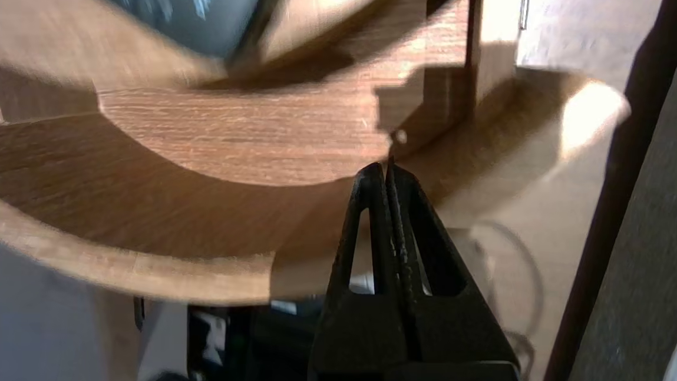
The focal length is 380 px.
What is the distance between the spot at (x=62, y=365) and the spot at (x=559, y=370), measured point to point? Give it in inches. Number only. 51.1
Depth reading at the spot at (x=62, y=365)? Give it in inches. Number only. 43.4
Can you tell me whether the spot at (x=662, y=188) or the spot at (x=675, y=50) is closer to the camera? spot at (x=662, y=188)
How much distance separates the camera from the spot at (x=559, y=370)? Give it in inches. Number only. 28.6
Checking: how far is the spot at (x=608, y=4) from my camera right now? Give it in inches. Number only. 21.9
